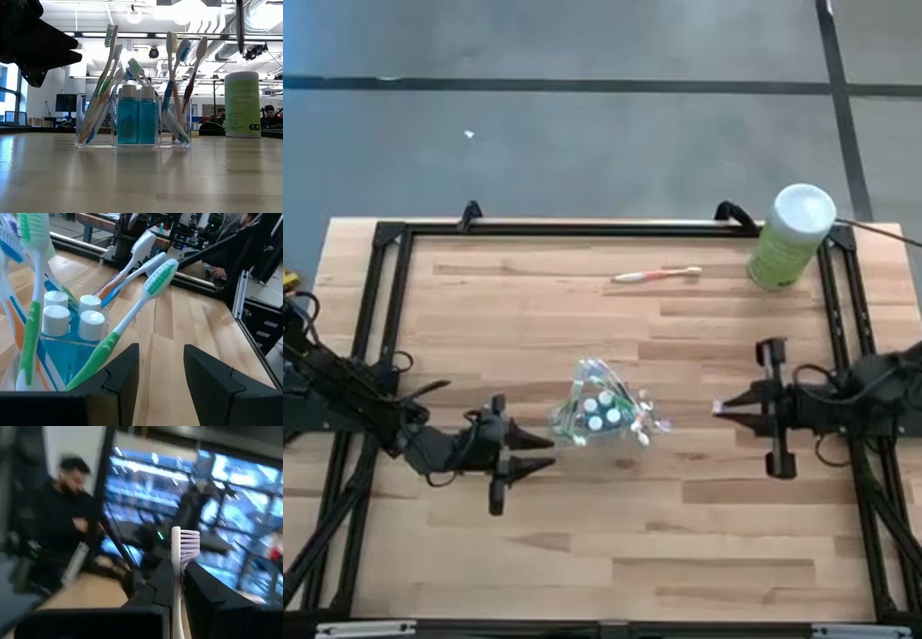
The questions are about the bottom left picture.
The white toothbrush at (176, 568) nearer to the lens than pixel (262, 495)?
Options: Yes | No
Yes
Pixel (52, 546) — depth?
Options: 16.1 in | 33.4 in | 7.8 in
33.4 in
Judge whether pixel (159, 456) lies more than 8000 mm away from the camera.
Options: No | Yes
No
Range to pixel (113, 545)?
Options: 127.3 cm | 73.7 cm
73.7 cm
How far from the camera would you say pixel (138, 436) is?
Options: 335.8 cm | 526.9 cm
335.8 cm
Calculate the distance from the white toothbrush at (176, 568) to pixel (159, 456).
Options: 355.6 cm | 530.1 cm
355.6 cm
